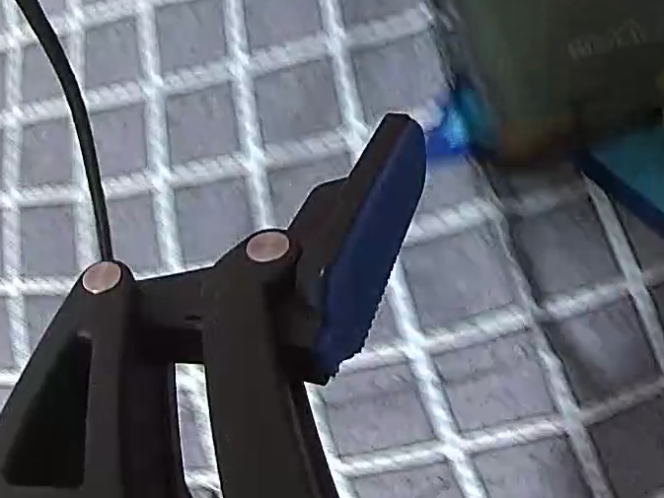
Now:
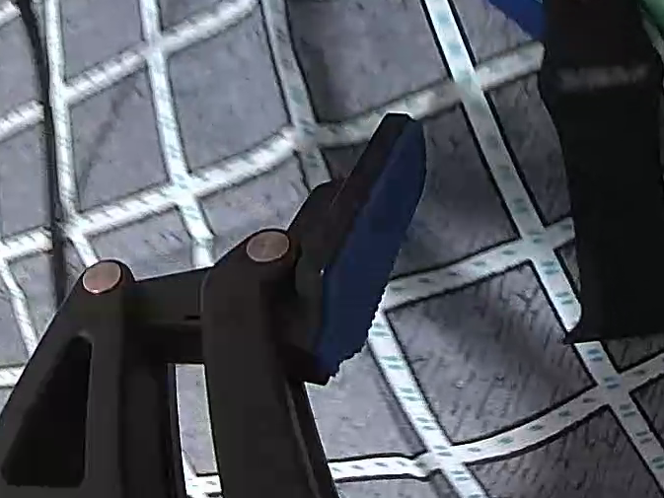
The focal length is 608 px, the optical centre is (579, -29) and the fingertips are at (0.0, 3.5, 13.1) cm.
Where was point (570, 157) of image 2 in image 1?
out of view
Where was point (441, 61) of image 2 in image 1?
[616, 265]
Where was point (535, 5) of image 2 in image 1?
out of view
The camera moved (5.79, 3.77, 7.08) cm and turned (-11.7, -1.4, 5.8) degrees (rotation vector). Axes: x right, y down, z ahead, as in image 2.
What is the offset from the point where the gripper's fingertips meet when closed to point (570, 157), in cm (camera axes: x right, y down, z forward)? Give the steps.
In image 1: out of view, so can't triangulate
Depth ≈ 13.0 cm
Right of the camera = (x − centre x) × depth / focal length = (570 − 579) × 13.0 / 608 = -0.2 cm
Down from the camera = (y − centre y) × depth / focal length = (157 − (-29)) × 13.0 / 608 = 4.0 cm
From the fingertips = (right, down, depth) − fingertips = (-0.2, 4.0, 13.0) − (0.0, 3.5, 13.1) = (-0.2, 0.5, -0.1) cm
If I closed now, would that point be between the fingertips? yes
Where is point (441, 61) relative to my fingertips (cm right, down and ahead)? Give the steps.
In image 1: (616, 265)
Lens distortion: large, but it mostly cancels out here
Without the rotation = (616, 265) rotated by (11.7, 1.4, -5.8) degrees = (649, 119)
Parallax in x = 649 − 441 = 208 px
Pixels from centre = 649 − 579 = 70 px
Depth = (focal length × move right − pixels from centre × move ahead) / parallax = (608 × 5.79 − 70 × 7.08) / 208 = (3520.32 − 495.6) / 208 = 3024.72 / 208 = 14.5 cm
Right of the camera = (x − centre x) × depth / focal length = (441 − 579) × 14.5 / 608 = -3.3 cm
Down from the camera = (y − centre y) × depth / focal length = (61 − (-29)) × 14.5 / 608 = 2.1 cm
From the fingertips = (right, down, depth) − fingertips = (-3.3, 2.1, 14.5) − (0.0, 3.5, 13.1) = (-3.3, -1.4, 1.4) cm
If I closed now, would that point be between the fingertips? no
